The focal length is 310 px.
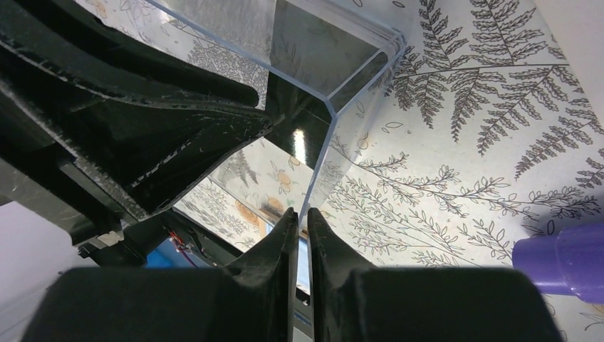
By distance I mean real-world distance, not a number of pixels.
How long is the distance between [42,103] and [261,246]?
80 millimetres

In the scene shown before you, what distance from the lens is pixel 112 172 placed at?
121 mm

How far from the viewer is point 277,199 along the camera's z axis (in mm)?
277

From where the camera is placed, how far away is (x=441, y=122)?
142 millimetres

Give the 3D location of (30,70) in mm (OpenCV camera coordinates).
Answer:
(-82, -31, 91)

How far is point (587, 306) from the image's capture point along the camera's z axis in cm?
15.8

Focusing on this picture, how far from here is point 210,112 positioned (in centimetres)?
14.0

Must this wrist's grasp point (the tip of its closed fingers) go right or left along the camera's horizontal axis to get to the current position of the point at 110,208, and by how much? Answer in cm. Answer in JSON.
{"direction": "left", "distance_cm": 8.2}

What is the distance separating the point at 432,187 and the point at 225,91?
0.398 ft

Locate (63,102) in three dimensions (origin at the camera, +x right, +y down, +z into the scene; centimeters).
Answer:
(-8.0, -2.4, 10.1)

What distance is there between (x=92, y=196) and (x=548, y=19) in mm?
177

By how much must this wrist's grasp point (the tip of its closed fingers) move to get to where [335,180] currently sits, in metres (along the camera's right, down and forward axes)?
(0.021, -0.014, 0.057)

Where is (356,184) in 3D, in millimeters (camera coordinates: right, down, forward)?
(34, 6, 203)

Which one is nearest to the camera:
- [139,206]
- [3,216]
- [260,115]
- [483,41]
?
[483,41]

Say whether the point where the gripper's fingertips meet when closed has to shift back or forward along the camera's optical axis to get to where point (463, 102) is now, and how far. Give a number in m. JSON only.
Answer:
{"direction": "back", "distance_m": 0.019}

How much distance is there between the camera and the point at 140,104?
11.2 centimetres

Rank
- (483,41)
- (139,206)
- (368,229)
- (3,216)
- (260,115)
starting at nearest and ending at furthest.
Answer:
1. (483,41)
2. (139,206)
3. (260,115)
4. (368,229)
5. (3,216)

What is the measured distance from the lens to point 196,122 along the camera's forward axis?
0.140 m

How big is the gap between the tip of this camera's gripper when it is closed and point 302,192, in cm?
9.7

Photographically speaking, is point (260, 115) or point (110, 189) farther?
point (260, 115)

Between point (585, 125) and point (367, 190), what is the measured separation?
112 millimetres

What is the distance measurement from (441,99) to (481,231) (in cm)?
8.0

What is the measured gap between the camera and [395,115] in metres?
0.153

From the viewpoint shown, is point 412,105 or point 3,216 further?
point 3,216

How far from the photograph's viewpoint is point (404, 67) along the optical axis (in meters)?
0.136

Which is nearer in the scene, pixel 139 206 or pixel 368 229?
pixel 139 206

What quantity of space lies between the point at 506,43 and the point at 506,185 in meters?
0.065
